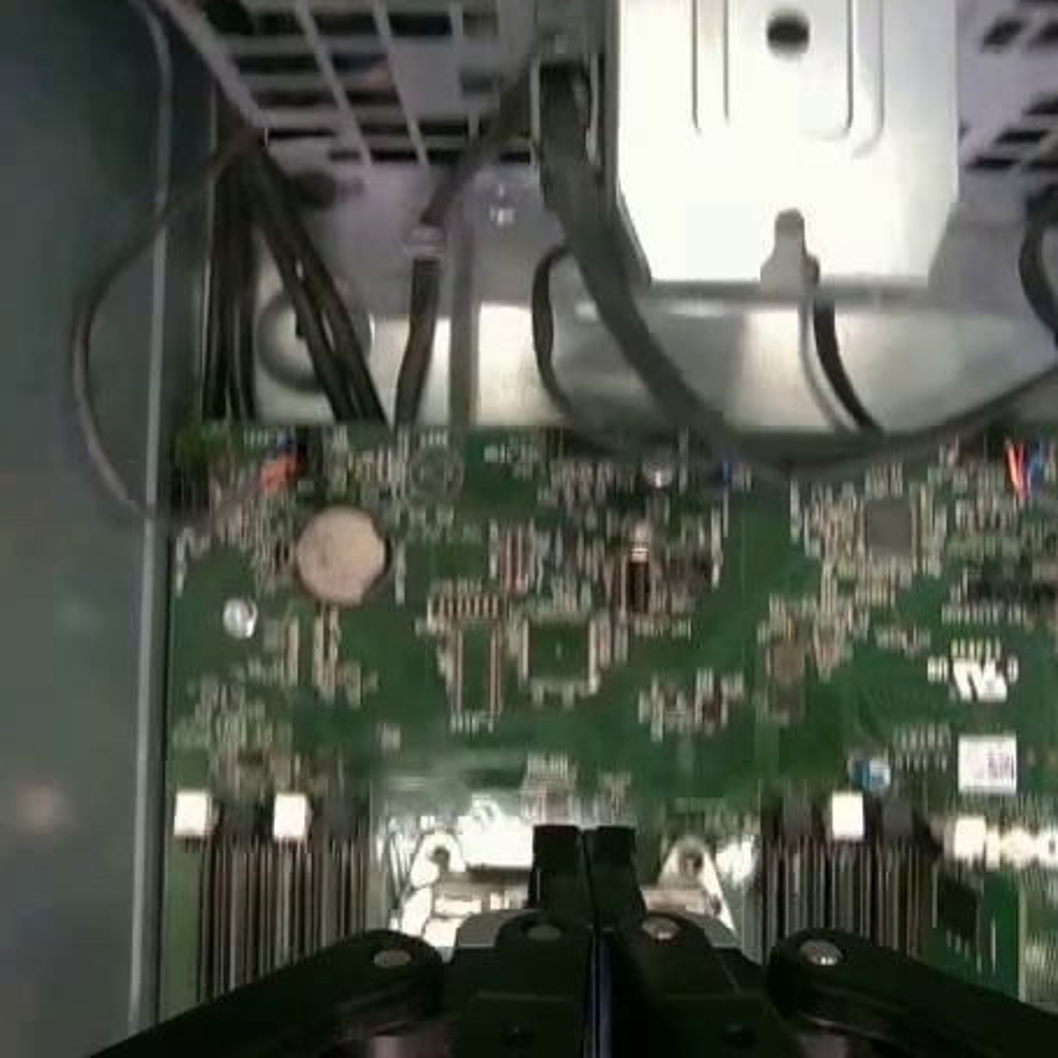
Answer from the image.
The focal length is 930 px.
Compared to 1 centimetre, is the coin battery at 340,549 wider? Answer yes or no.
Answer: Yes.
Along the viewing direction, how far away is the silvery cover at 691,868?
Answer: 20.3 centimetres.
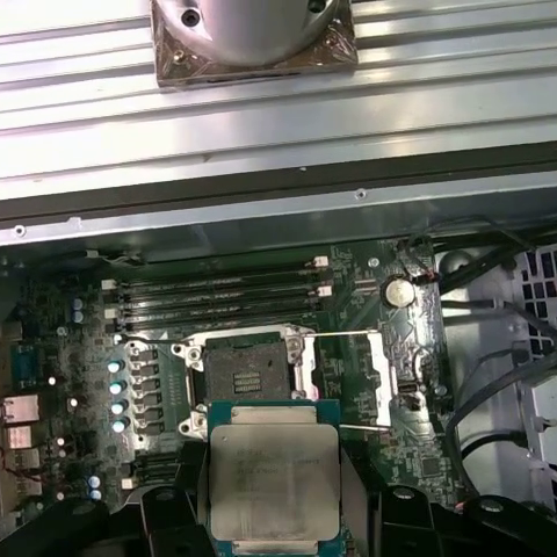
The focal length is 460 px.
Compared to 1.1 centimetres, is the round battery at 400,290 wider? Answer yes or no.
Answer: Yes.
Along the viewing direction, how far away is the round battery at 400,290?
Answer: 32.2 centimetres.
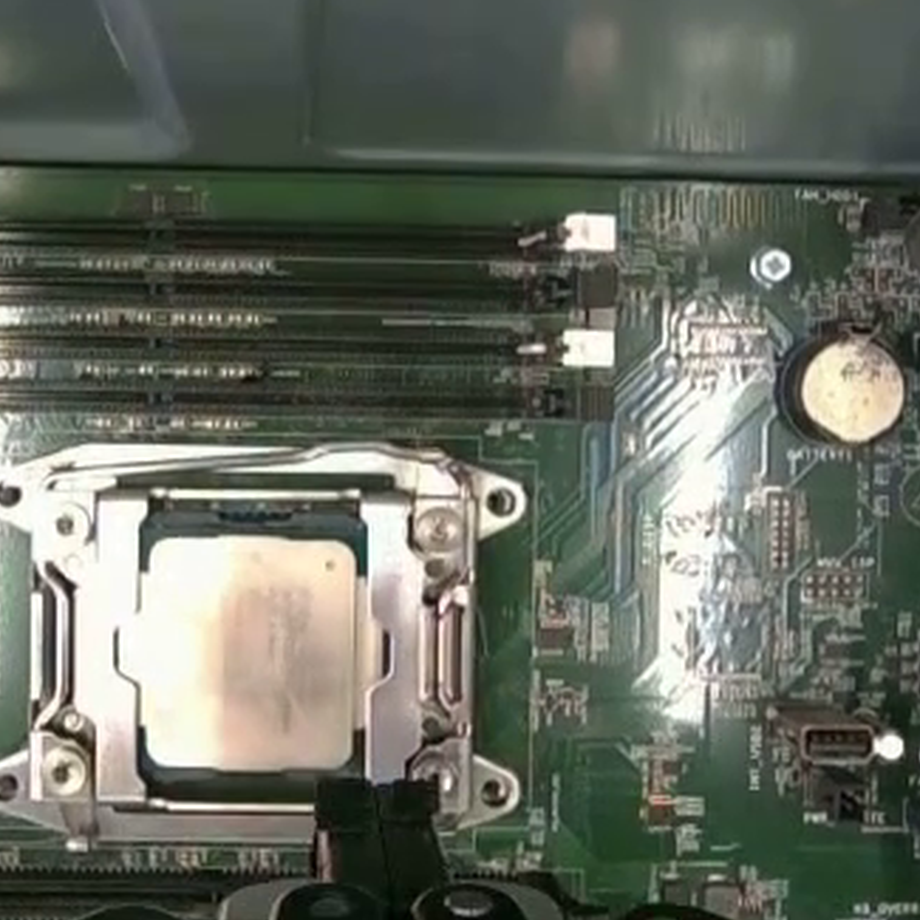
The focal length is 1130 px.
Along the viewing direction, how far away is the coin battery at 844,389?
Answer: 21.1 centimetres.
